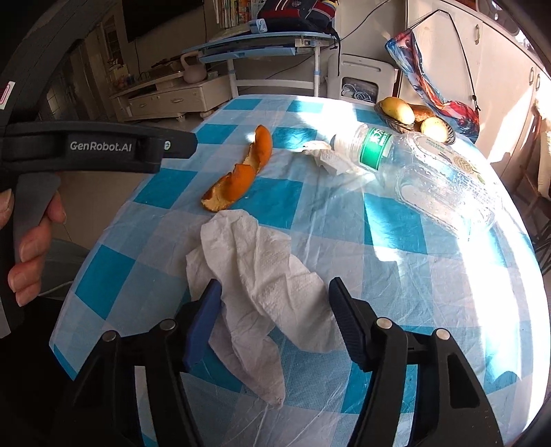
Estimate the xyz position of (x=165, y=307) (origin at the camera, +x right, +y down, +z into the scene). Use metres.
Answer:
(-0.072, 0.050, 0.117)

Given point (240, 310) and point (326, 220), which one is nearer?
point (240, 310)

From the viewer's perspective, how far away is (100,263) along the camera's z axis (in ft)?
0.449

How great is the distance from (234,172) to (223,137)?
118 mm

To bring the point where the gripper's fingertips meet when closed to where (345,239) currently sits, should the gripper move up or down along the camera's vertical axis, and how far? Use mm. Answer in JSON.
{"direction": "up", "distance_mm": 30}

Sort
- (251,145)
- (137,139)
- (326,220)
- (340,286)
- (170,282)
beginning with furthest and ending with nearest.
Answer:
(251,145) → (326,220) → (170,282) → (340,286) → (137,139)

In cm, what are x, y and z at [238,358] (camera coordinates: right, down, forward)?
(-2.0, 6.8, 9.6)

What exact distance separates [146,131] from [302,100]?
32.6cm

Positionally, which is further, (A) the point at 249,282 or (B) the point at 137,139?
(A) the point at 249,282

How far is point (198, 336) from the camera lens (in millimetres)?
75

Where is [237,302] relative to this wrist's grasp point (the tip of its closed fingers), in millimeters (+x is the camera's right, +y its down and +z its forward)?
(-22, 4, -16)

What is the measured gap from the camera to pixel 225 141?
0.786ft

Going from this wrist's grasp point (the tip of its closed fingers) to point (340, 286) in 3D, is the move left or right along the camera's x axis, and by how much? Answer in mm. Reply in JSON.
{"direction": "right", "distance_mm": 32}

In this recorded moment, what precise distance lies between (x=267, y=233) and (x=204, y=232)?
0.140ft

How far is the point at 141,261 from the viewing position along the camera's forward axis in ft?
0.457

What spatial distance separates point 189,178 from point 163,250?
0.283 ft

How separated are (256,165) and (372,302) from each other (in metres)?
0.152

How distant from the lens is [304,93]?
47.43 inches

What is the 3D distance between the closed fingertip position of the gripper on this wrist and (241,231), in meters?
0.044

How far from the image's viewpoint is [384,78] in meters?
0.737

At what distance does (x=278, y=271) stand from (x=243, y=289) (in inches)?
0.86

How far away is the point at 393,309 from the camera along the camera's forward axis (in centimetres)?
10.9

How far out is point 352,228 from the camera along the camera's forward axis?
150 millimetres

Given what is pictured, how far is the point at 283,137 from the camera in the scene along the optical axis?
238 mm

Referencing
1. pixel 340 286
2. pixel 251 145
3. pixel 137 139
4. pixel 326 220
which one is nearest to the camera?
pixel 137 139

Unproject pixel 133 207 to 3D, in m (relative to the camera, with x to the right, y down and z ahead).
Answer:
(-0.142, -0.023, 0.177)

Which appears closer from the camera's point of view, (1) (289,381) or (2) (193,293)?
(1) (289,381)
